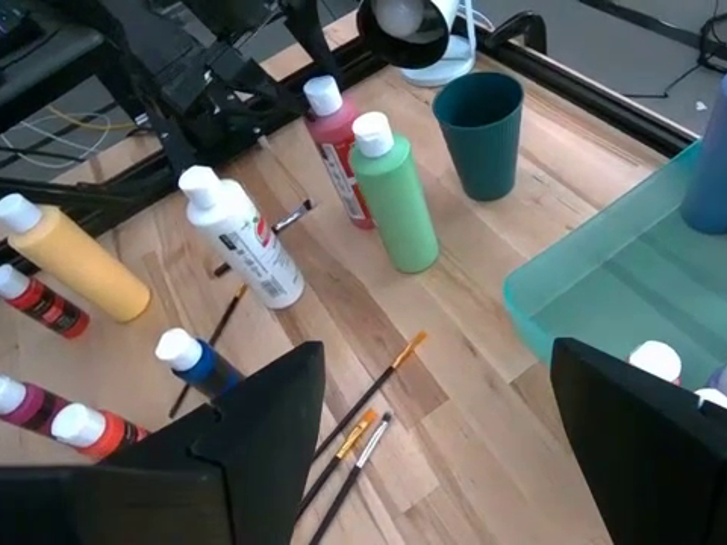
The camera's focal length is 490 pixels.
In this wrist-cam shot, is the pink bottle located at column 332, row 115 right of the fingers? No
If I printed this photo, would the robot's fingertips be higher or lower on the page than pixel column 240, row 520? Higher
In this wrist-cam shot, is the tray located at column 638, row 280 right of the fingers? Yes
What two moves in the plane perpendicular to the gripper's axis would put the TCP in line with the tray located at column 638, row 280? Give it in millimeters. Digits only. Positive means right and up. [193, -98]
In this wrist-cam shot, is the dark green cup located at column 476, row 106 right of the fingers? Yes
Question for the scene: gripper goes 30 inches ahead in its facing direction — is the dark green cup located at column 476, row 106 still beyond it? No
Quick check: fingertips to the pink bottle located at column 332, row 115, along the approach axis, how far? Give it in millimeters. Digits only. 346
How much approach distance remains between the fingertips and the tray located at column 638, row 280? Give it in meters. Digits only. 0.29
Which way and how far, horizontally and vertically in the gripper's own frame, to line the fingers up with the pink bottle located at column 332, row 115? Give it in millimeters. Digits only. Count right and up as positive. [-70, 33]
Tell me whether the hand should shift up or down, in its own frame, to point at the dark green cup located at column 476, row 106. up
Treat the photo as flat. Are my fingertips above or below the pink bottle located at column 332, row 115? Below
